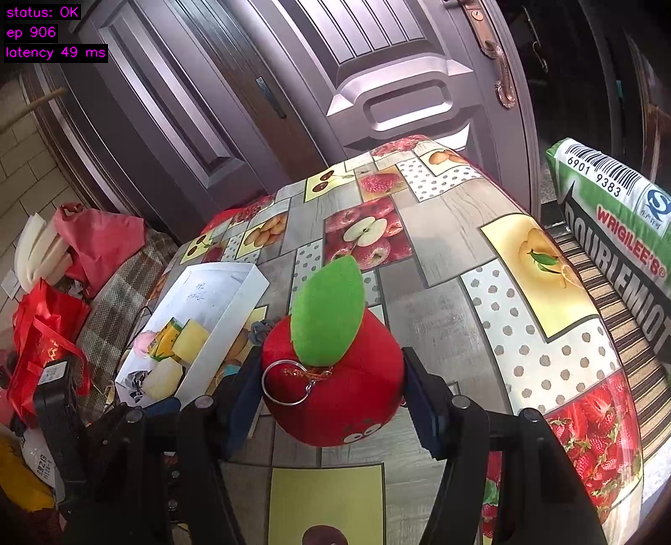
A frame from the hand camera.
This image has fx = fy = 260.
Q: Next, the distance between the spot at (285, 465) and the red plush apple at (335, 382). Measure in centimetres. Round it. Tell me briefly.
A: 16 cm or so.
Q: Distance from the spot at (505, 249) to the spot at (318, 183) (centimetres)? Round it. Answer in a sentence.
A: They're about 45 cm apart.
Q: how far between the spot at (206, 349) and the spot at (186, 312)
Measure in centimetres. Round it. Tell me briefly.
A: Somewhere around 20 cm.
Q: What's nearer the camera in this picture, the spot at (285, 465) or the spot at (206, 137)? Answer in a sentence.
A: It looks like the spot at (285, 465) is nearer.
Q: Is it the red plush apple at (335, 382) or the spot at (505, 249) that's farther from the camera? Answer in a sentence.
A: The spot at (505, 249) is further away.
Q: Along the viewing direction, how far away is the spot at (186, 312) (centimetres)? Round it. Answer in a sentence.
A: Its depth is about 45 cm.
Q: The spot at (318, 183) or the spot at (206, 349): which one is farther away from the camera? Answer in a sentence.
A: The spot at (318, 183) is further.
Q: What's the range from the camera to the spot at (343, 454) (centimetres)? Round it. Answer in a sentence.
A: The spot at (343, 454) sits about 18 cm away.
